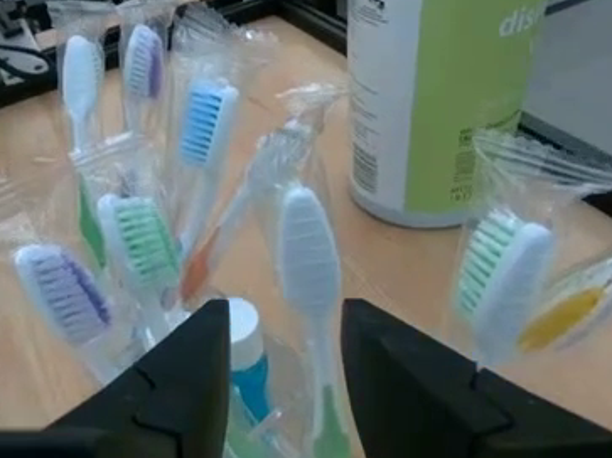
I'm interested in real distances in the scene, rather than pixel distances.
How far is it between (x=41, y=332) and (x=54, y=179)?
0.164 metres

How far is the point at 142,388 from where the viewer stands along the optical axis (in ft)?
0.216

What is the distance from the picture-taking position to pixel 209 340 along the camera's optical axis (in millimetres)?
83

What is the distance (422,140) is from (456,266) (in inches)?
3.30

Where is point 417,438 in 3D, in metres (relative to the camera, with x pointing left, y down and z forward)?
(-0.014, 0.028, 0.075)

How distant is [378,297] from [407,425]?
0.266m

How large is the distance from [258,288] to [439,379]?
28.2 cm

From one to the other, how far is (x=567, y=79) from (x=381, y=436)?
240.8 centimetres

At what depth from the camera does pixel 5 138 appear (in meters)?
0.505

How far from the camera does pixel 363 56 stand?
0.322m

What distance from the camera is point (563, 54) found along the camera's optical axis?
2.351m

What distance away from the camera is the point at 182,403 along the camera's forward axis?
2.47 inches

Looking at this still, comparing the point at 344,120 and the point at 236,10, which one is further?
the point at 236,10

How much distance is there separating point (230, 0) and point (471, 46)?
1.534 ft

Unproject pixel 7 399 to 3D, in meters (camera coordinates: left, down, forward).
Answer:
(0.173, 0.100, 0.295)

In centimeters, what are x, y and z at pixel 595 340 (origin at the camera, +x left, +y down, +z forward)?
(-15.4, 6.0, 31.5)

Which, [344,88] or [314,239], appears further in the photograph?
[344,88]

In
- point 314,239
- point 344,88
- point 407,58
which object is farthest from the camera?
point 344,88

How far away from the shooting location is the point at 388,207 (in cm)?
37.7

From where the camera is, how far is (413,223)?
0.376 m

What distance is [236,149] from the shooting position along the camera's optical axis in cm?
46.7

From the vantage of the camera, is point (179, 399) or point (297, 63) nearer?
point (179, 399)

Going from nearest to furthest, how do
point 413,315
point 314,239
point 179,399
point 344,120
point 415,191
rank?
1. point 179,399
2. point 314,239
3. point 413,315
4. point 415,191
5. point 344,120
